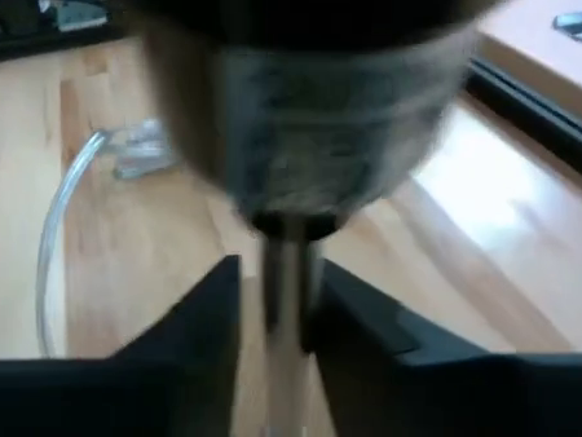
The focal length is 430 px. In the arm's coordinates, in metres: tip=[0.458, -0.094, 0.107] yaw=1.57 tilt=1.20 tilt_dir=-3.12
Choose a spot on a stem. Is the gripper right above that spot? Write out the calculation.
Stem: pixel (283, 282)
Where the gripper would land: (285, 427)
Error right in the image: about -0.002 m
Error up in the image: about -0.017 m (measured parallel to the ground, though from here the point appears above the landing spot)
Image right, in the arm's axes = (cos(yaw), sin(yaw)) = (cos(1.57), sin(1.57)) = (0.001, 1.000)
Image up, in the arm's axes = (-sin(yaw), cos(yaw)) = (-1.000, 0.001)
Move = error right * image right + error up * image up = -0.002 * (0.001, 1.000) + (-0.017) * (-1.000, 0.001) = (0.017, -0.002) m
Goal = tip + move = (0.458, -0.094) + (0.017, -0.002) = (0.475, -0.096) m
Distance to move = sqrt(0.017^2 + (-0.002)^2) = 0.017 m
Lined up (within 0.02 m)? 0.017 < 0.02, so yes
